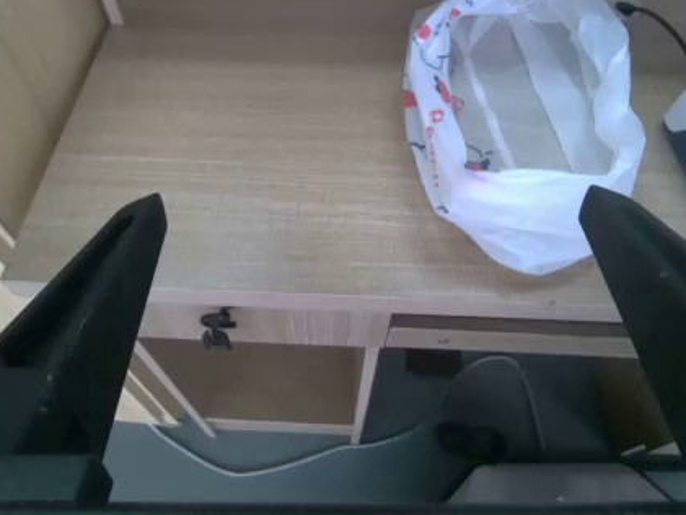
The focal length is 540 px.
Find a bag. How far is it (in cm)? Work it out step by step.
Position in the image: (525, 129)
Edges: (410, 138), (628, 100)
Size in the image = √((628 - 410)² + (138 - 100)²) = 221 px
Physical size ≈ 20.8 cm
Distance from the camera = focal length · physical size / size in the image = 540 · 20.8 / 221 = 50.8 cm
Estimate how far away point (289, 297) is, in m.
0.429
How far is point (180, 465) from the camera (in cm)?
102.6
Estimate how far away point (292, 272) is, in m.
0.436
